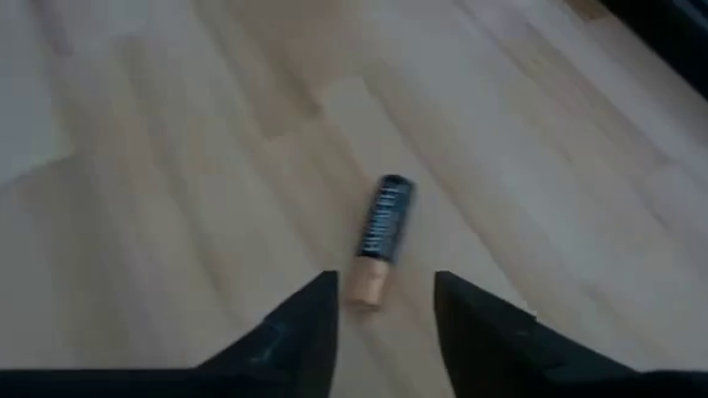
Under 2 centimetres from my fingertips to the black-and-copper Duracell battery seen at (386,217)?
no

